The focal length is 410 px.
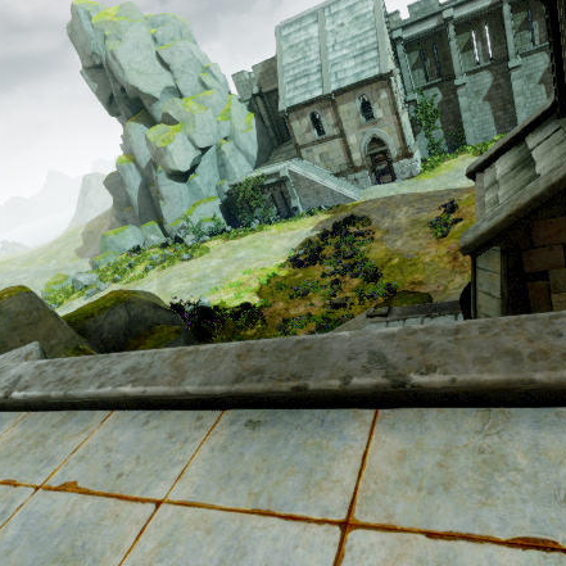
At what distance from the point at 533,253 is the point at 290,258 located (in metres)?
17.6

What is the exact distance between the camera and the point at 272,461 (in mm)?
2710

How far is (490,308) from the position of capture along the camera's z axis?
6512mm

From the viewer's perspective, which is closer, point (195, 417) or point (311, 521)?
point (311, 521)

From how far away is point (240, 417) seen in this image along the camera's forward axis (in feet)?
10.6

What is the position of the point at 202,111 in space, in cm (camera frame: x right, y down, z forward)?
(-647, -1416, 3402)

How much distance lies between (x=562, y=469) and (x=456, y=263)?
1529 cm

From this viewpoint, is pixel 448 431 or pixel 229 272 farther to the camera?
pixel 229 272

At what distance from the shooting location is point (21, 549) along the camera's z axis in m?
2.94

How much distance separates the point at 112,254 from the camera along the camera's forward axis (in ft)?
113

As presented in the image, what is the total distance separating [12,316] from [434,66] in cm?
3128

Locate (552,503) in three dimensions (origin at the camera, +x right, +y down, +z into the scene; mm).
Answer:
(1231, 1003, 1790)

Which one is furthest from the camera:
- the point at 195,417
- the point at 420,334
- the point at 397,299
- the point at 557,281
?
the point at 397,299

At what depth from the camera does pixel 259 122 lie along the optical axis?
36.8 metres

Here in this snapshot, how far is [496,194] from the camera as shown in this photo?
7.34 meters

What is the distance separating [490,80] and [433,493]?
34.1m

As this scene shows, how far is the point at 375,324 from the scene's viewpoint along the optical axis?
12.5 metres

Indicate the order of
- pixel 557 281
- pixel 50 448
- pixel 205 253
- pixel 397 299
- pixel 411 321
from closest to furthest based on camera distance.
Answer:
pixel 50 448 < pixel 557 281 < pixel 411 321 < pixel 397 299 < pixel 205 253

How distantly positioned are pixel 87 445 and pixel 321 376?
7.20ft

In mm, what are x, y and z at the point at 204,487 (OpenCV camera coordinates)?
(-486, 1305, 2758)

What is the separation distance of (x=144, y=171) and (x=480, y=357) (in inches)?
1581

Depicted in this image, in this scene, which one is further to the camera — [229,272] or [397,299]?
[229,272]

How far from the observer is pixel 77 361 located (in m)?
4.87
